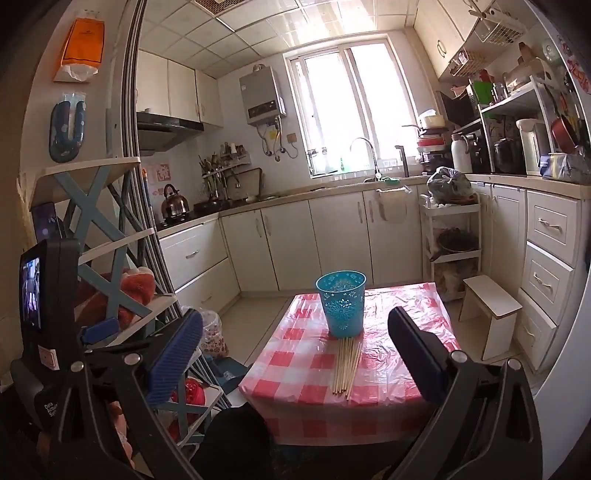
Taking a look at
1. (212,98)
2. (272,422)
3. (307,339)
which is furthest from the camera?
(212,98)

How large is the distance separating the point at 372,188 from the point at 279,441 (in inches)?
54.84

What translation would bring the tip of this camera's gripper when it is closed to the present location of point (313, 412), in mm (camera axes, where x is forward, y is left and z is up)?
(257, -36, -312)

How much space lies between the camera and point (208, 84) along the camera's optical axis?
1.79 m

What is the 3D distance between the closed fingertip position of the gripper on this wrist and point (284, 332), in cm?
58.1

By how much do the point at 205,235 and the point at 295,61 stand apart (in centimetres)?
196.1

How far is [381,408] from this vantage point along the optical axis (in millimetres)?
337

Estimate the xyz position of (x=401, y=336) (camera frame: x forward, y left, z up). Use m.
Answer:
(0.098, -0.053, -0.044)

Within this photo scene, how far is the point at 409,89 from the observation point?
58.06 inches

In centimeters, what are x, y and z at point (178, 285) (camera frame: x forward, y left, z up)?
(128.2, 73.8, -24.2)

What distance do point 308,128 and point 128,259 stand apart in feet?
6.37

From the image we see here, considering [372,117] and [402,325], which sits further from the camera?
[372,117]

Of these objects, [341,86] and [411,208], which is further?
[341,86]

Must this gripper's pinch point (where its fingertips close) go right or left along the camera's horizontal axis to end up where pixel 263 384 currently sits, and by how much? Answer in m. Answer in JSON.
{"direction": "left", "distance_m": 0.076}

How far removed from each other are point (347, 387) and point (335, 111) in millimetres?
2135

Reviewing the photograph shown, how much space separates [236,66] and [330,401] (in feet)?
8.97

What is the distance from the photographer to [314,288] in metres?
1.71

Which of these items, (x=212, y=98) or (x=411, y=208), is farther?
(x=212, y=98)

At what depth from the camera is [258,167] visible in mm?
2099

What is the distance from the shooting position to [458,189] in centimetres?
96.5

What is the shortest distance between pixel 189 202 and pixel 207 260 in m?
0.87

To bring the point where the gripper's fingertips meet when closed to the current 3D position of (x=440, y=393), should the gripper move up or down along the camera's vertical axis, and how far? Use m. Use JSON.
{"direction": "down", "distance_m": 0.019}

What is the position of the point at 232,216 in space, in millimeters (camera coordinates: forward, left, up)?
(1727, 494, 245)

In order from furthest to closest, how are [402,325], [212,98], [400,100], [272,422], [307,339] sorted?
[212,98] → [400,100] → [307,339] → [272,422] → [402,325]

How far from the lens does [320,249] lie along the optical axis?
5.259 feet

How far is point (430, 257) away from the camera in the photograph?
120.4 cm

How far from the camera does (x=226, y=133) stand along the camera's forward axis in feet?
6.79
